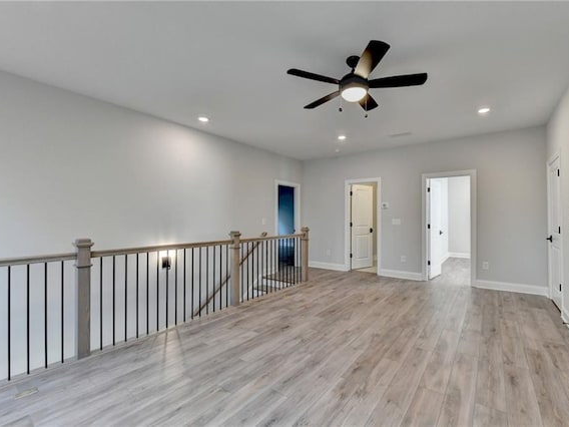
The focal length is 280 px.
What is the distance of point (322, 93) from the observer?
3.33 meters

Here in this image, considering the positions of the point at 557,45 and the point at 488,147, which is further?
the point at 488,147

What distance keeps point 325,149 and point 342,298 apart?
325cm

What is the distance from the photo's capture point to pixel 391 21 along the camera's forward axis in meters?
2.10

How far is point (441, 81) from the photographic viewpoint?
298cm

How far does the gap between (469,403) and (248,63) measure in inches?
132

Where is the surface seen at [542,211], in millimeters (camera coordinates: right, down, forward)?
(4212, -23, 4343)

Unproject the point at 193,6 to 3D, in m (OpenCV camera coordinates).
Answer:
(-0.65, -1.49, 2.03)

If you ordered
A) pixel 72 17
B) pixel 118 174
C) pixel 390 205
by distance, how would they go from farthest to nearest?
pixel 390 205, pixel 118 174, pixel 72 17

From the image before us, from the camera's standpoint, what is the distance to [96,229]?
11.9ft

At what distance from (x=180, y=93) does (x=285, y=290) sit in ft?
11.0

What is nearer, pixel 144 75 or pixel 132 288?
pixel 144 75

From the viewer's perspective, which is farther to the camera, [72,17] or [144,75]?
[144,75]

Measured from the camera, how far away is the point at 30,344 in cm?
312

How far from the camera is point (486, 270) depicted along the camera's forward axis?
4821 millimetres

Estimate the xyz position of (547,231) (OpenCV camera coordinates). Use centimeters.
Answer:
(422, 28, 427)

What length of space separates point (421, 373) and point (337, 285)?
9.50 ft

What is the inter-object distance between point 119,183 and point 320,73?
2.98 metres

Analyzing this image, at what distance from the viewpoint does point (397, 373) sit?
2.24 meters

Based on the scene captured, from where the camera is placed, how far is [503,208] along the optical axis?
468 cm

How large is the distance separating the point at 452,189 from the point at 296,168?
5.37 metres

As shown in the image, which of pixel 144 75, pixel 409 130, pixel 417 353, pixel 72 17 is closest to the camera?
pixel 72 17

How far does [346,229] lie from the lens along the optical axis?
654 centimetres
